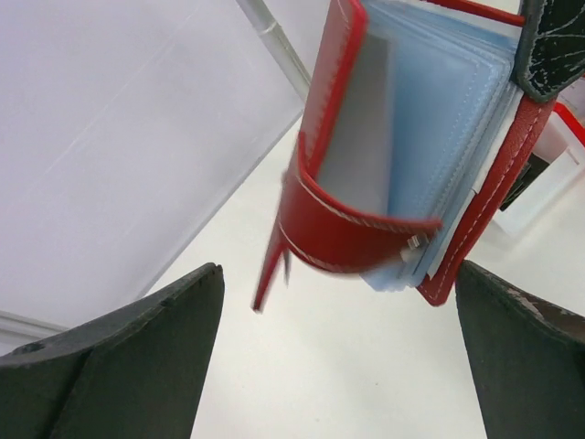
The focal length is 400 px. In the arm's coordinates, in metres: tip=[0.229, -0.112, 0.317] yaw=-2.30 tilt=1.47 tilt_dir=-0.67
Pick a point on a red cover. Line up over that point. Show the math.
Red cover: pixel (344, 240)
Where the gripper would land: (498, 390)
Error right in the image ≈ 0.019 m (as if seen from straight overhead; perspective puts the point's pixel left of the landing spot)
Error up in the image ≈ -0.007 m (as if seen from straight overhead; perspective puts the point's pixel above the landing spot)
Image right, in the arm's axes = (cos(yaw), sin(yaw)) = (cos(-2.30), sin(-2.30)) = (-0.666, -0.746)
Image up, in the arm's axes = (-sin(yaw), cos(yaw)) = (0.746, -0.666)
Move = error right · image right + error up · image up = 0.019 · (-0.666, -0.746) + (-0.007) · (0.746, -0.666) = (-0.018, -0.010) m
Goal = tip + move = (0.229, -0.112) + (-0.018, -0.010) = (0.211, -0.122) m
Length of the move = √((-0.018)² + (-0.010)²) = 0.021 m
Lined up to begin with (within 0.02 m)? 0.021 ≥ 0.02, so no
